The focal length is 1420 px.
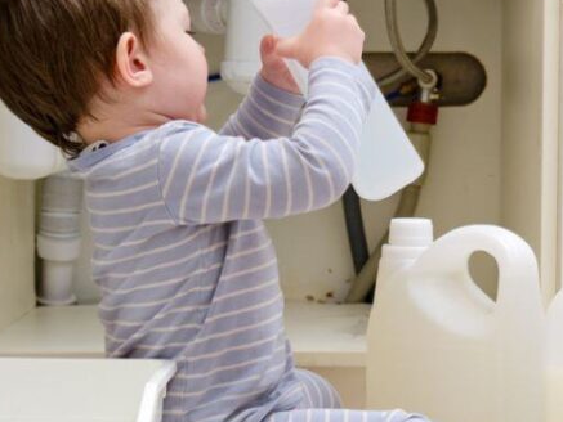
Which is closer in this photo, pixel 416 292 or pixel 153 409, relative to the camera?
pixel 153 409

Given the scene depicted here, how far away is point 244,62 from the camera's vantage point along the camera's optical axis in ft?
5.57

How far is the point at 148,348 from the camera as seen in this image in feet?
4.02

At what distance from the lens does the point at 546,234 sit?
1.49 meters

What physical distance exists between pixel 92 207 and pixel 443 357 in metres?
0.34

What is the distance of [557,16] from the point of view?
1473mm

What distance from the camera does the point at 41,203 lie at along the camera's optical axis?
192cm

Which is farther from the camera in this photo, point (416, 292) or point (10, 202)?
point (10, 202)

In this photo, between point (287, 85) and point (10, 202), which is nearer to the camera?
point (287, 85)

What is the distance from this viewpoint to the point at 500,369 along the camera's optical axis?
1.25 metres

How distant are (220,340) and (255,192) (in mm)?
143

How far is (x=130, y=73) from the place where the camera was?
3.95 feet

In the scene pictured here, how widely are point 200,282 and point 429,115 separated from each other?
0.76 metres

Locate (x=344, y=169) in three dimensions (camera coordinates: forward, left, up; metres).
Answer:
(1.16, -0.05, 0.03)

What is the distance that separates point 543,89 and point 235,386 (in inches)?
20.1

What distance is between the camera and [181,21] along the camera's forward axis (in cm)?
126

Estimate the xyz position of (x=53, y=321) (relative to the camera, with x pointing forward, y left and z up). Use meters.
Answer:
(1.79, 0.28, -0.14)

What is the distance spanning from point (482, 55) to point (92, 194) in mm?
883

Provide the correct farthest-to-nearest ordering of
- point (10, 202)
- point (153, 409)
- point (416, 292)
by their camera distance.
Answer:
point (10, 202) > point (416, 292) > point (153, 409)

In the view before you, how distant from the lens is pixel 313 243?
2008 millimetres

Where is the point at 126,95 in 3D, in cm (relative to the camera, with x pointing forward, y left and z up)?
(122, 13, 10)

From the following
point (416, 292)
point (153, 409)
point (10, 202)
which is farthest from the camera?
point (10, 202)

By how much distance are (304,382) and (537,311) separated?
24 cm
